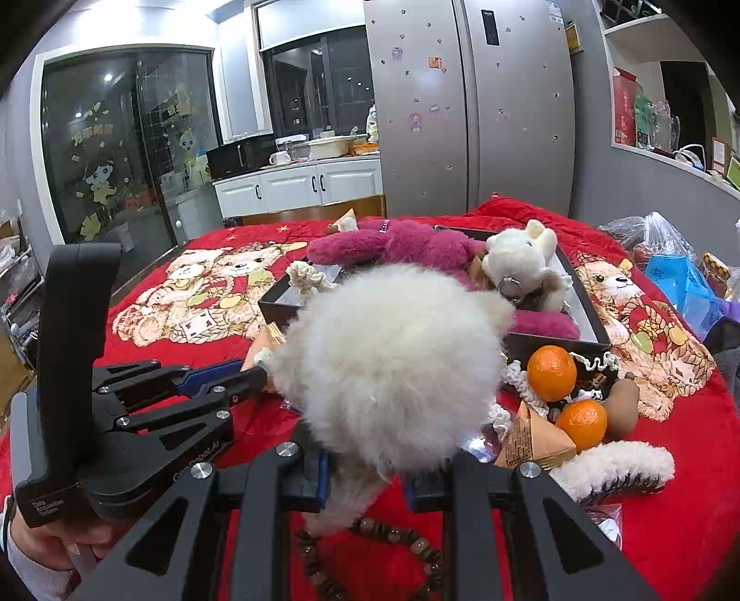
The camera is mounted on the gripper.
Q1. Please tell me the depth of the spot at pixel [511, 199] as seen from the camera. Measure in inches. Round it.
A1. 18in

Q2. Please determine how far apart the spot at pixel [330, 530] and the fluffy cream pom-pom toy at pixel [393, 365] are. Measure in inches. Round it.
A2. 3in

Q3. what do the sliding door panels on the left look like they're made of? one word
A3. glass

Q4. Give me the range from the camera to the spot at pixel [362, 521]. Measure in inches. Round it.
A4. 5in

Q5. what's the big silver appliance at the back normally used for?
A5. keeping food cold

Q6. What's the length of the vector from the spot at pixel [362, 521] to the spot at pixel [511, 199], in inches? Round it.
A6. 22in

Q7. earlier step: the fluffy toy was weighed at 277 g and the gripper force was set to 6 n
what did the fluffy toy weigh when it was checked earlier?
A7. 277 g

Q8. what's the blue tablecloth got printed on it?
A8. the tablecloth is actually red, and it has teddy bears printed on it.

